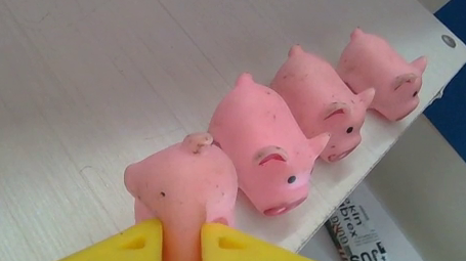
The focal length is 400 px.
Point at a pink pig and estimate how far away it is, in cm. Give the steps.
Pixel: (323, 104)
Opposite edges: (272, 80), (360, 130)
Apparent size = sqrt((360 - 272)**2 + (130 - 80)**2) = 101 px
True size ~ 4.1 cm
Depth = focal length * true size / apparent size = 400 * 4.1 / 101 = 16.2 cm
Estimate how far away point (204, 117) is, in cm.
16.2
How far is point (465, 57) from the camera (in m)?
0.298
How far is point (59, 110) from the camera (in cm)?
13.8
